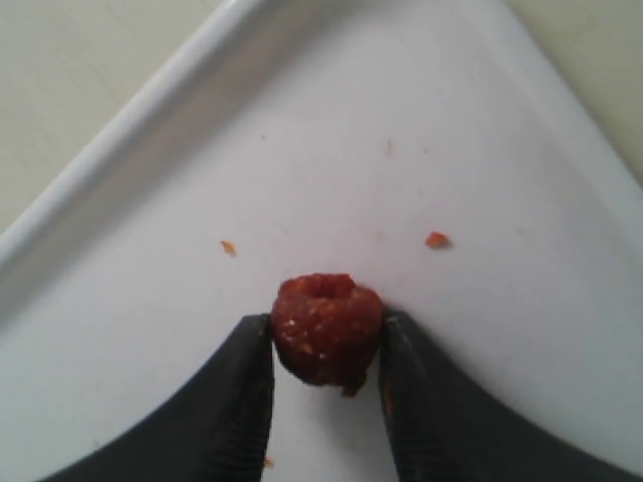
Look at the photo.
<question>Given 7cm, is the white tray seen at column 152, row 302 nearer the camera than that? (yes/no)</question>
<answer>No.</answer>
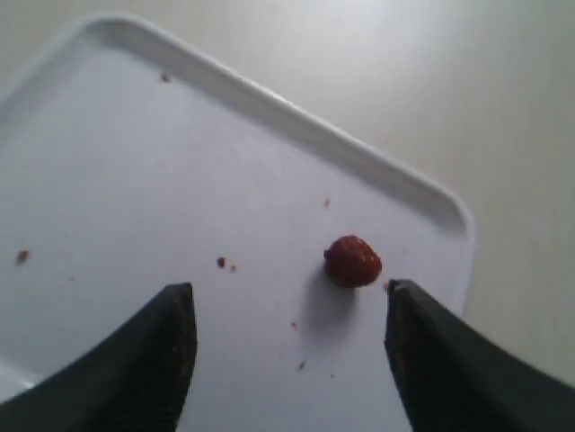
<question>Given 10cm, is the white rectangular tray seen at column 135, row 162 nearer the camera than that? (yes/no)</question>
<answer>No.</answer>
